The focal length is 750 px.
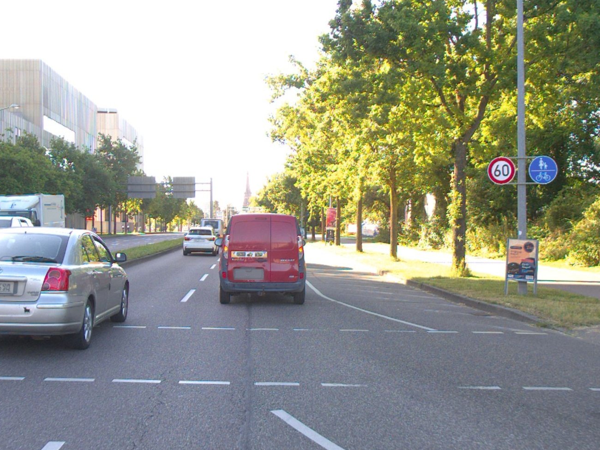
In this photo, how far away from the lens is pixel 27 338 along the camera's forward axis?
774 centimetres

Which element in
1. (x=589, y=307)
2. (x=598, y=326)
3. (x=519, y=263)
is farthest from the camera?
(x=519, y=263)

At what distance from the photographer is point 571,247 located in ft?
86.1

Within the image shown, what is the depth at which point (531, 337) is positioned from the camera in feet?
37.2

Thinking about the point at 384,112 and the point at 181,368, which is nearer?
the point at 181,368

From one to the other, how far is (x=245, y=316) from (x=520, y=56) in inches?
474

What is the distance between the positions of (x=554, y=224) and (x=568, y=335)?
22087mm

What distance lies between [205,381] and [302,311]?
6499 mm

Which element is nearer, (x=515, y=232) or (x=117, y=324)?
(x=117, y=324)

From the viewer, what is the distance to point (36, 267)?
8066 millimetres

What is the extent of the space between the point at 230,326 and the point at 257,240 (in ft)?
8.90

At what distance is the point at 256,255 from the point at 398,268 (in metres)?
13.5

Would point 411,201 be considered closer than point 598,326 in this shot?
No

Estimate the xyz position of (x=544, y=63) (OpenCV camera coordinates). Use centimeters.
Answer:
(712, -449, 2212)

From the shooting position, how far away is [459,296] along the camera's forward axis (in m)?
17.0

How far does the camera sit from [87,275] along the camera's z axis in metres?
9.01

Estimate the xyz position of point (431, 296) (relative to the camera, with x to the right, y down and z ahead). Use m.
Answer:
(3.17, 1.63, 18.20)

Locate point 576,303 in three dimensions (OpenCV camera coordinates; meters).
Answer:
(5.26, 1.43, 14.46)

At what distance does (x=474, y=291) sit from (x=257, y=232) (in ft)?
20.2

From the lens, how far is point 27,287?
7772 millimetres

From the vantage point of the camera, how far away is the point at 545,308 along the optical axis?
13.9 metres

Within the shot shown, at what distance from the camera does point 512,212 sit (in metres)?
38.9

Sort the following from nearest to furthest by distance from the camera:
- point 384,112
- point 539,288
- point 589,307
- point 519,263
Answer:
point 589,307 → point 539,288 → point 384,112 → point 519,263
